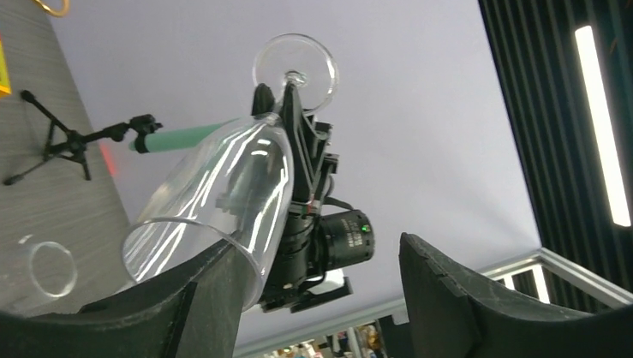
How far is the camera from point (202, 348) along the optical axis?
85mm

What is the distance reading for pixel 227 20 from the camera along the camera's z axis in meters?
0.852

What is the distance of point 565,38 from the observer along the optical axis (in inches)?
84.32

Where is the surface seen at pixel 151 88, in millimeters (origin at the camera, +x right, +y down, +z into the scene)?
(-381, -208, 868)

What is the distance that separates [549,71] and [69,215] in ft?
8.808

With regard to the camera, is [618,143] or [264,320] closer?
[264,320]

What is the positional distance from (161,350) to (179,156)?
0.878 meters

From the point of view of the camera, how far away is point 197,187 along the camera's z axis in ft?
0.504

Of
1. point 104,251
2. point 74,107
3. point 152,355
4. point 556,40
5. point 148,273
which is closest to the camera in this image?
point 152,355

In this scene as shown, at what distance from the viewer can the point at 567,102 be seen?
228.3 cm

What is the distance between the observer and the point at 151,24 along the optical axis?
2.799ft

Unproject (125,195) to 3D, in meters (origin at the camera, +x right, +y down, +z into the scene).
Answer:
(-0.450, 0.040, 0.884)

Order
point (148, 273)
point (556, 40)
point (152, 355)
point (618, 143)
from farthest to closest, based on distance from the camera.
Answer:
point (556, 40) → point (618, 143) → point (148, 273) → point (152, 355)

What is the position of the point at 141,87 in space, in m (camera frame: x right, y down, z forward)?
(-0.403, -0.210, 0.868)

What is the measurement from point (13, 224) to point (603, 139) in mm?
2566

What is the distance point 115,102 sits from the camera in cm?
87.1

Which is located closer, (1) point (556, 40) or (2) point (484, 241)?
(2) point (484, 241)

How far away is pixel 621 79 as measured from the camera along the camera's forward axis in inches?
74.82

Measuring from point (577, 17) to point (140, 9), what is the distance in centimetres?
227.9

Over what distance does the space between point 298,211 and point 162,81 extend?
72.9 centimetres

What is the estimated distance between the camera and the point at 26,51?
2.349 feet

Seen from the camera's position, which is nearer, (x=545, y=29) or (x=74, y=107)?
(x=74, y=107)

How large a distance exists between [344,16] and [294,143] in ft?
2.312
